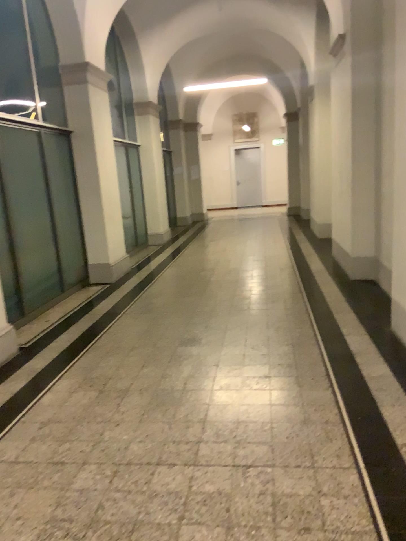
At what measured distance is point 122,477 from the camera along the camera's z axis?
7.40 ft

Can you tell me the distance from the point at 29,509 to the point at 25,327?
258cm

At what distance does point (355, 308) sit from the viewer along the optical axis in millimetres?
4516

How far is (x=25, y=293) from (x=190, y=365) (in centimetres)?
225

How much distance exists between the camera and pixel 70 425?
2781mm

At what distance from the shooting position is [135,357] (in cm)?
375

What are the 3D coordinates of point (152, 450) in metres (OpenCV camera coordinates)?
(-0.27, 1.02, 2.46)

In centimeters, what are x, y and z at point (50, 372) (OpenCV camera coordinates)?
(-121, 86, 357)

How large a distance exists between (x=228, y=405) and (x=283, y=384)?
18.4 inches

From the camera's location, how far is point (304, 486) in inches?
82.4

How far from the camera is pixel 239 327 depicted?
4.28 metres

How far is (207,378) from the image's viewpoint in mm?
3270

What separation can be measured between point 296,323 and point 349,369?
1069 millimetres

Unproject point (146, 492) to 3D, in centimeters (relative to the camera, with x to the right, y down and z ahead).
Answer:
(-27, 109, 213)

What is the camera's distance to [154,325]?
452 cm

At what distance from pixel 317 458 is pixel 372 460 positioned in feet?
0.87

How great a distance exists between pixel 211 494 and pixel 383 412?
117 cm

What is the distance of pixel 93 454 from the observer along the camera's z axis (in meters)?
2.46
